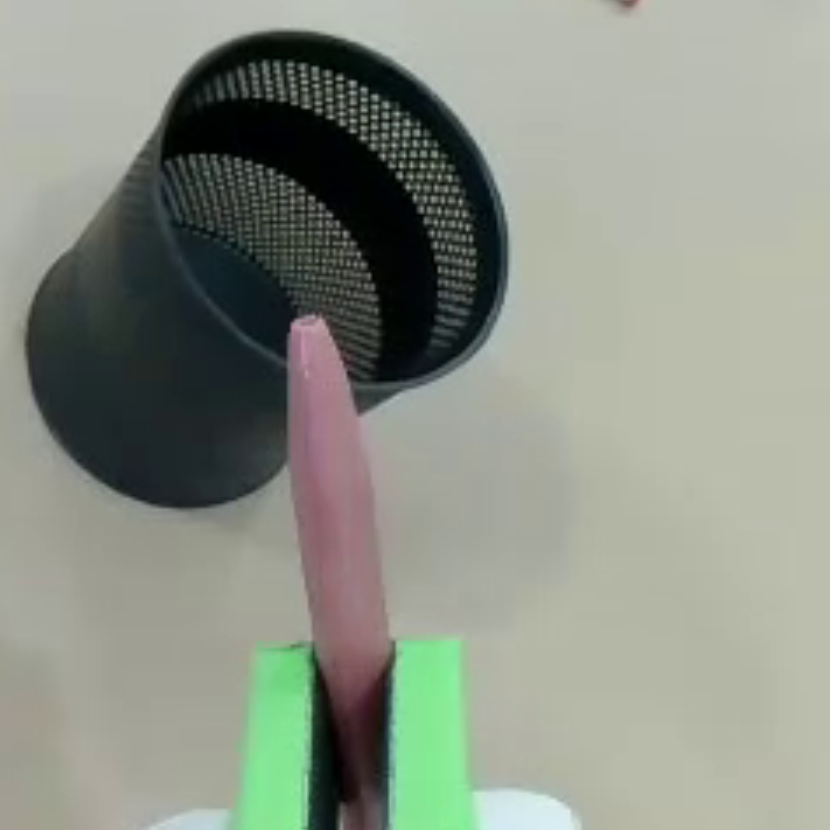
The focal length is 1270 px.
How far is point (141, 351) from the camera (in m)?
0.27
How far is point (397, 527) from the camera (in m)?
0.36
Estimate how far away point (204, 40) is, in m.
0.38
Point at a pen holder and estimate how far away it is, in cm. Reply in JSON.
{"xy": [271, 278], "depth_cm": 33.4}
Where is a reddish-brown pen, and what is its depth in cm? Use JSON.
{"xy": [341, 537], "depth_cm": 13.8}
